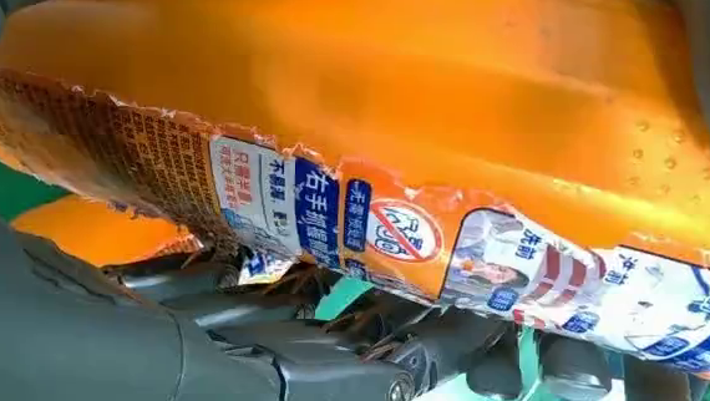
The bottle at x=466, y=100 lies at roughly 8.7 centimeters from the camera.
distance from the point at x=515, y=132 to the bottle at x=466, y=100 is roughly 0.9 centimeters
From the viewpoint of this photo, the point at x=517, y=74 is 8.5 centimeters away.
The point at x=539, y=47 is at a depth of 8.6 centimeters.
